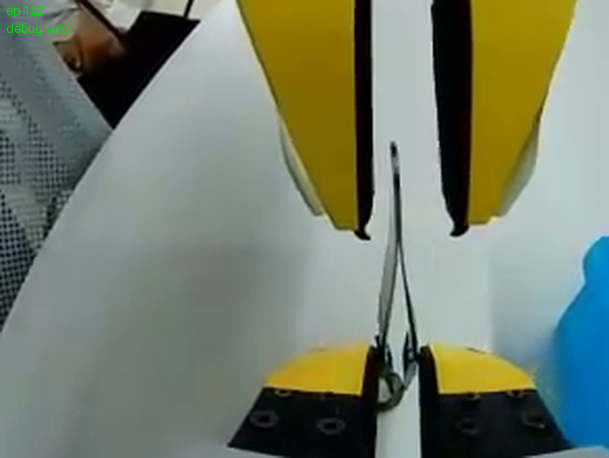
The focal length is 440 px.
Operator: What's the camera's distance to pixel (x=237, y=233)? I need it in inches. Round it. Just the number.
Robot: 8
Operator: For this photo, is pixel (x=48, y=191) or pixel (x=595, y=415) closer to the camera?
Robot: pixel (x=595, y=415)
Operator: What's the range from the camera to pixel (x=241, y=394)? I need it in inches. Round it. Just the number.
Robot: 6
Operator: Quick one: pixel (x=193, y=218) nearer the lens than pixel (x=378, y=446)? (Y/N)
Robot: N
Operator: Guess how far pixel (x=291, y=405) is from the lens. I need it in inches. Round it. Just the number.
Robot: 3
